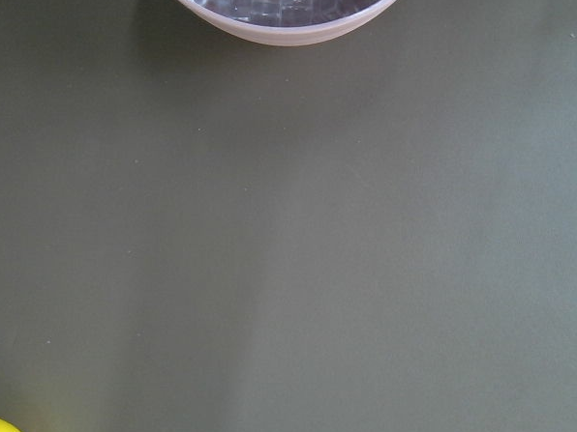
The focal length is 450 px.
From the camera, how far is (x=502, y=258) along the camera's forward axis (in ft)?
1.098

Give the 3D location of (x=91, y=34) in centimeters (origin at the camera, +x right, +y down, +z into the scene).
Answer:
(-15.0, -13.9, 34.1)

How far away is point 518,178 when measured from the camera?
1.095ft

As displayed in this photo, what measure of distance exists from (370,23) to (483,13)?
0.084m

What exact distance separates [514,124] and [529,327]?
15.2cm

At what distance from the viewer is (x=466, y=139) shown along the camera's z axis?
33.5 cm

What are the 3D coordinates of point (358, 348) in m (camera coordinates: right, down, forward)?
(0.053, 0.100, 0.338)

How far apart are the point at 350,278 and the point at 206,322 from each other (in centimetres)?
11.5

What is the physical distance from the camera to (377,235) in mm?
337

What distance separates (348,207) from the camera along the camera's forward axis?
13.28 inches

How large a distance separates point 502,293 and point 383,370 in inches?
4.18

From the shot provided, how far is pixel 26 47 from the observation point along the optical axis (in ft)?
1.122

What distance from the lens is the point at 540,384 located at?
334mm

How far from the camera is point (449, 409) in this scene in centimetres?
33.6

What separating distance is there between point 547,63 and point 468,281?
0.172 meters

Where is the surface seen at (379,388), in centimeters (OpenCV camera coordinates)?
(6.9, 13.0, 33.8)

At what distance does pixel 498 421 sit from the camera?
1.100 ft

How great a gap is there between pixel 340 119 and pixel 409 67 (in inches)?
2.54
